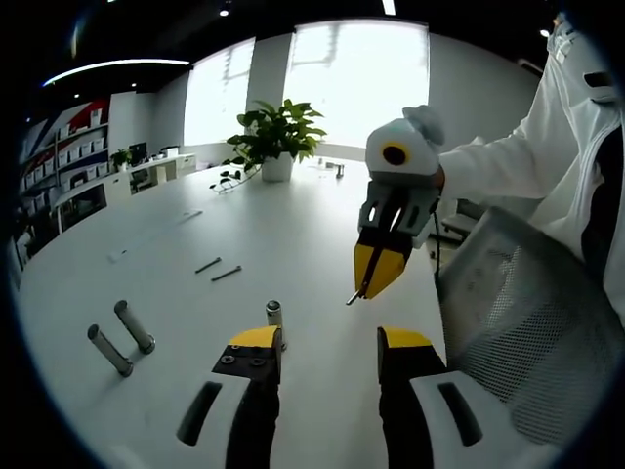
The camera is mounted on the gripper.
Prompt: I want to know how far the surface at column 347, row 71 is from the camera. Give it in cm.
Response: 186.1 cm from the camera.

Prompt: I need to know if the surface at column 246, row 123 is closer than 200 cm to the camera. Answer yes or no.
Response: yes

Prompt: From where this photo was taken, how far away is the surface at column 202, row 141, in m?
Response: Roughly 2.971 m from the viewpoint.

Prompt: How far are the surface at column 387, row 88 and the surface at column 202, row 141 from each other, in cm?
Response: About 316.2 cm.

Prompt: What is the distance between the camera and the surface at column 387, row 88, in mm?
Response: Roughly 1824 mm.

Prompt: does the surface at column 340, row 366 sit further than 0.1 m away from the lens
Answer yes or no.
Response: yes

